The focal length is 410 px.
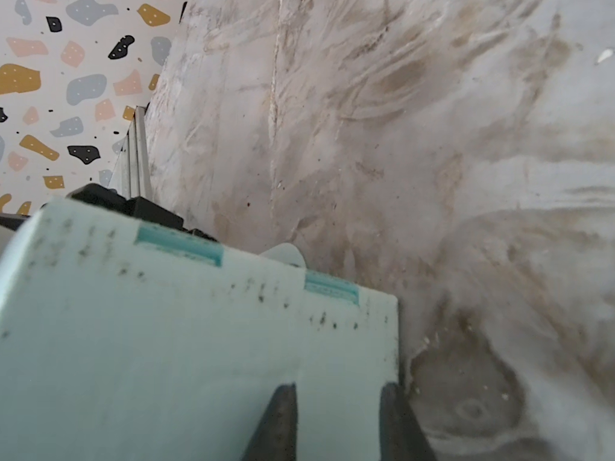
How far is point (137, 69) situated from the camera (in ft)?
1.957

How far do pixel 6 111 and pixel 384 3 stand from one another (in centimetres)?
61.4

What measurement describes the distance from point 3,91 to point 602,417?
2.318 ft

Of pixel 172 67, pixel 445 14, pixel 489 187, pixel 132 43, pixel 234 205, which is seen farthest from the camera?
pixel 132 43

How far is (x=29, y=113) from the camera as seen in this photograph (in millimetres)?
591

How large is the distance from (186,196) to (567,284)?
29.9 cm

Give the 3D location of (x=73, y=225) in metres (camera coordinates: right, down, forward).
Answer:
(-0.045, -0.002, 0.084)

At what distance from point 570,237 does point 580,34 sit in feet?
0.167

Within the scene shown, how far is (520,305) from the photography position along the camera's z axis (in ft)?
0.338

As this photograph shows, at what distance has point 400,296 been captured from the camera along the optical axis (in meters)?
0.137

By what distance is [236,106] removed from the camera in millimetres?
290

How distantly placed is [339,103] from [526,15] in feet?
0.294

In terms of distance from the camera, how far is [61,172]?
657 mm

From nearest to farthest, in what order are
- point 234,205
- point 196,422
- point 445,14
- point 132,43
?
point 196,422
point 445,14
point 234,205
point 132,43

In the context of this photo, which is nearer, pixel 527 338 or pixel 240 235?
pixel 527 338

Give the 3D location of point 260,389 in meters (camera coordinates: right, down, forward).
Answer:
(-0.010, 0.032, 0.097)

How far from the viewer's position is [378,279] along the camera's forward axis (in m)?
0.146

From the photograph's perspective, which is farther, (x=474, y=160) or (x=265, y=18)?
(x=265, y=18)

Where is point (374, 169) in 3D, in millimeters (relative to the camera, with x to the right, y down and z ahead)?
(27, -23, 156)

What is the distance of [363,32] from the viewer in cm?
17.8

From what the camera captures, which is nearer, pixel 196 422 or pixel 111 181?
pixel 196 422

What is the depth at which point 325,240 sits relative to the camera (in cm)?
17.6

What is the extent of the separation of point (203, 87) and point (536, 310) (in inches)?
13.30
